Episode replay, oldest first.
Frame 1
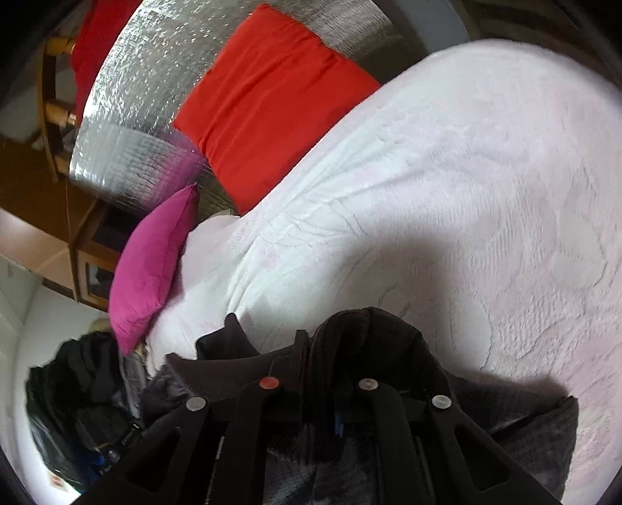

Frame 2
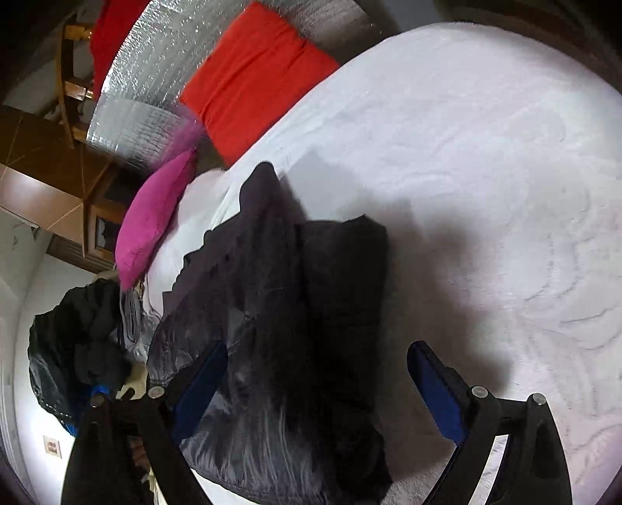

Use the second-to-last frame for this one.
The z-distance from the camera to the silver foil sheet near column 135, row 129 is four hundred thirteen millimetres.
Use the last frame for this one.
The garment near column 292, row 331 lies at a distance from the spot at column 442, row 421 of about eighty-seven millimetres.
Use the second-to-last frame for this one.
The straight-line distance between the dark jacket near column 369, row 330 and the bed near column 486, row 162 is one hundred fifty-two millimetres.
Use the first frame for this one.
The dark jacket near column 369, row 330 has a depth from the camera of one hundred fifteen millimetres.
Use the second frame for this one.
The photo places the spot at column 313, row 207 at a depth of two hundred sixteen millimetres.
